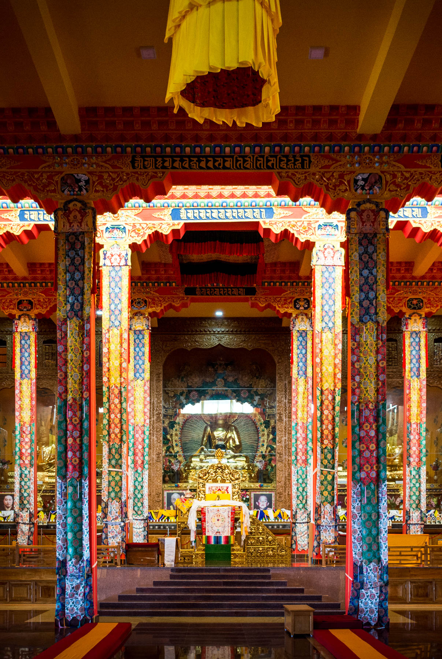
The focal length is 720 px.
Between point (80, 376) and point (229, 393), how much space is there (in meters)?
12.6

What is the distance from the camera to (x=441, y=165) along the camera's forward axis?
28.2ft

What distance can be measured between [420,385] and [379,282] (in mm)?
8229

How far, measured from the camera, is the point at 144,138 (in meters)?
8.56

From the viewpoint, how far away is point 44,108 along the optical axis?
8.42 metres

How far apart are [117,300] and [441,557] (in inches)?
280

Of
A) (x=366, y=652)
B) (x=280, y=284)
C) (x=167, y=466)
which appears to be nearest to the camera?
(x=366, y=652)

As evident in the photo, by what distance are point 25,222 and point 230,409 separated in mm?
10533

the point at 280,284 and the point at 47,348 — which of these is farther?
the point at 47,348

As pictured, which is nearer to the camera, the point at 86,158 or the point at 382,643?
the point at 382,643

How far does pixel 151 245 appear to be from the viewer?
46.1 ft

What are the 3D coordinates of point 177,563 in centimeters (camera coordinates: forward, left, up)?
(1207, 73, -394)

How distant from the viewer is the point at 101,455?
71.2 feet

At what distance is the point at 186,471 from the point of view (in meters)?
20.3

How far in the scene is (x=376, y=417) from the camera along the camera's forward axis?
8266mm

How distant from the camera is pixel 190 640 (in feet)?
25.6

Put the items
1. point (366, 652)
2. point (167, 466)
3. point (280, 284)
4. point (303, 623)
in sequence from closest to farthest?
point (366, 652) < point (303, 623) < point (280, 284) < point (167, 466)

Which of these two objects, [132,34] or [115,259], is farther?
[115,259]

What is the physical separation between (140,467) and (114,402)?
4718 millimetres

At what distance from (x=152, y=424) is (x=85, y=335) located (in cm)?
1246

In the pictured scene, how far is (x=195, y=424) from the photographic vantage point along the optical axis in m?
20.6

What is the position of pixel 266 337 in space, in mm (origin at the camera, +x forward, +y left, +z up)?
(20797, -1326, -239)

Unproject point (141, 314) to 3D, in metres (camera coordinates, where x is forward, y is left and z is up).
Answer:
(16.53, 1.84, 0.35)
